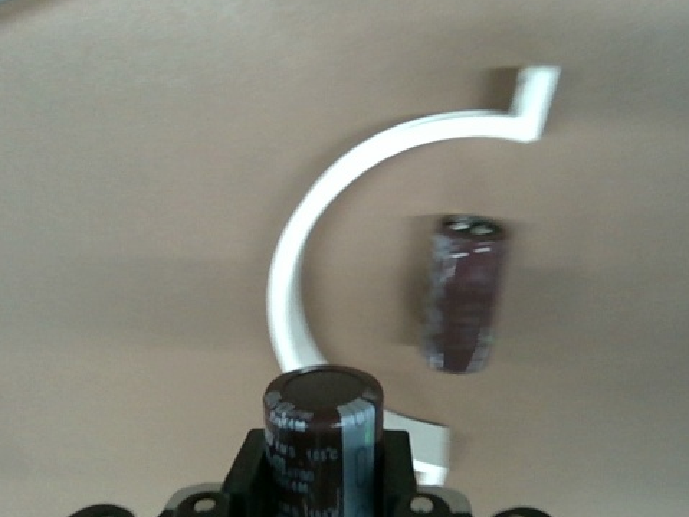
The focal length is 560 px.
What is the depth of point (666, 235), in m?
0.230
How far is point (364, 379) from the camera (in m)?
0.142
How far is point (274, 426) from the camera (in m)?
0.130
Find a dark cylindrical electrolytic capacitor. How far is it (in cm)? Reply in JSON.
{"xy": [321, 471], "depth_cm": 12.6}
